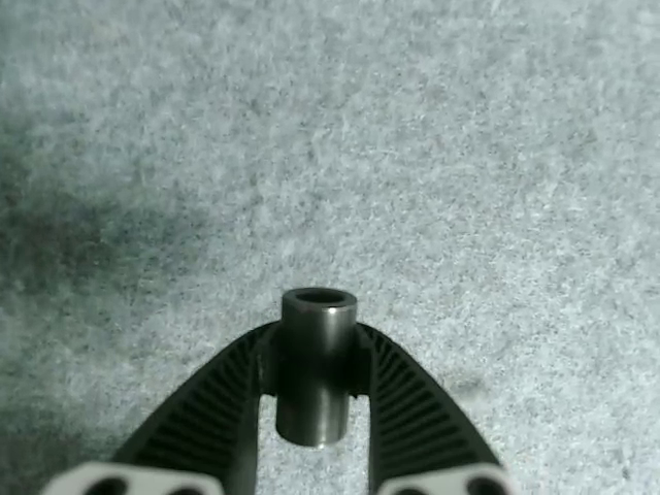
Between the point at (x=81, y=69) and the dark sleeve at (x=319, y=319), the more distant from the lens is the point at (x=81, y=69).
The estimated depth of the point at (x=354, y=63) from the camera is 0.202 m.
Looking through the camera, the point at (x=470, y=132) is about 0.213 m away.
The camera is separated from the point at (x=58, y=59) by 0.176 m.
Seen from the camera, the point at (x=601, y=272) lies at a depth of 0.227 m.
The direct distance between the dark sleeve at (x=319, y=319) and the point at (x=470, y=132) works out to 0.139 m.
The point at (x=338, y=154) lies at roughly 0.200 m from the camera.
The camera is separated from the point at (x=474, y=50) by 0.214 m.
